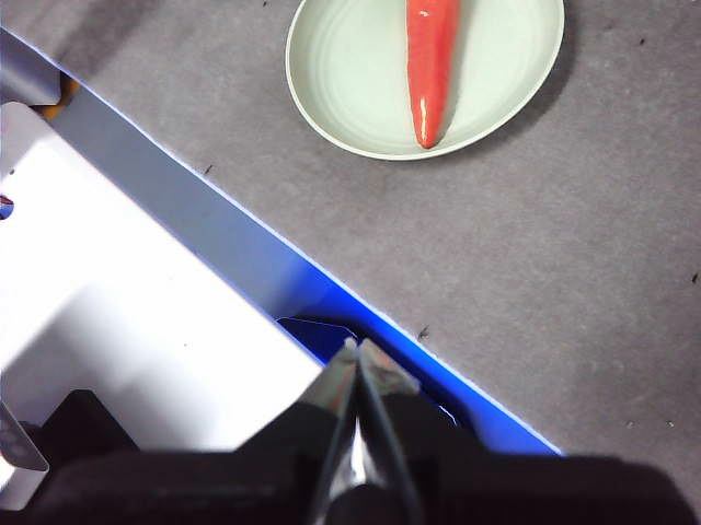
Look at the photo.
Question: At what distance from the camera does the spot at pixel (363, 136) appear? Answer in a sentence.
Answer: The camera sees the spot at pixel (363, 136) at a depth of 14.5 inches.

Question: At what distance from the camera does the spot at pixel (503, 181) appear? Answer in a sentence.
Answer: The camera sees the spot at pixel (503, 181) at a depth of 13.3 inches.

Question: At what distance from the camera does the spot at pixel (530, 53) appear? Answer in a sentence.
Answer: The camera sees the spot at pixel (530, 53) at a depth of 13.6 inches.

Question: At what distance from the camera does the spot at pixel (394, 271) appear? Answer in a sentence.
Answer: The camera sees the spot at pixel (394, 271) at a depth of 13.4 inches.

Question: At what distance from the camera does the spot at pixel (420, 273) appear? Answer in a sentence.
Answer: The camera sees the spot at pixel (420, 273) at a depth of 13.2 inches.

Question: At what distance from the camera does the spot at pixel (242, 393) appear? Answer in a sentence.
Answer: The camera sees the spot at pixel (242, 393) at a depth of 13.4 inches.

